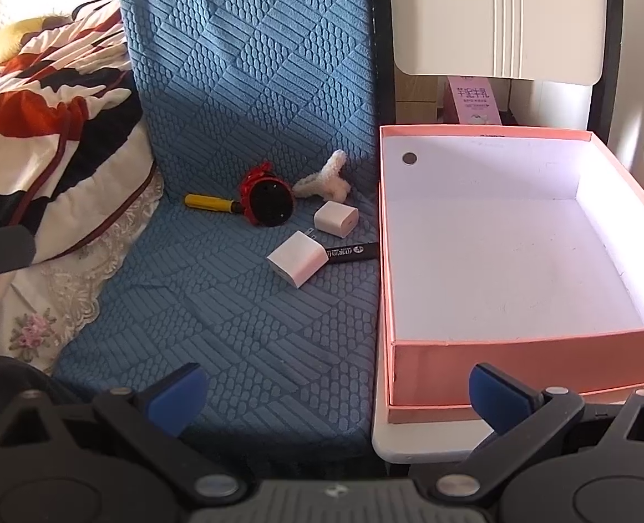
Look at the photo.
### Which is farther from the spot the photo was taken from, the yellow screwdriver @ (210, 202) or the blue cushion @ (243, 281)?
the yellow screwdriver

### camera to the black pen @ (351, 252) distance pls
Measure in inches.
approximately 19.7 in

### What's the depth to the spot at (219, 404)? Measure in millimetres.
approximately 375 mm

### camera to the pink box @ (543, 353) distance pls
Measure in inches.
approximately 10.1 in

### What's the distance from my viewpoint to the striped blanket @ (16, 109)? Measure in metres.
approximately 0.451 m

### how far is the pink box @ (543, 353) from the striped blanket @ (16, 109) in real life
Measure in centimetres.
approximately 70.1 cm

